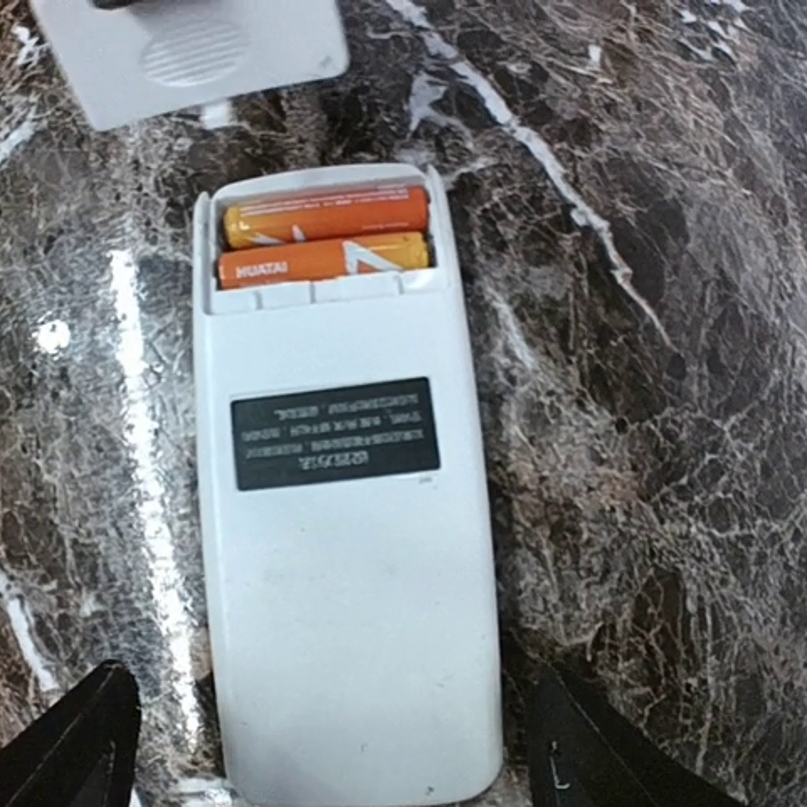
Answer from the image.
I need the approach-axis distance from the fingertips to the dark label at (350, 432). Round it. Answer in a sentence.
I'd say 3 cm.

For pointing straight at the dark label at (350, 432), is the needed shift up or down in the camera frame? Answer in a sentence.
Move up in the image.

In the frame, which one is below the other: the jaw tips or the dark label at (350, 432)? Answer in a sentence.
The jaw tips appear below the dark label at (350, 432) in the frame.

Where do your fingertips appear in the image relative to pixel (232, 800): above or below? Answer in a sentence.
The fingertips appear above pixel (232, 800) in the image.

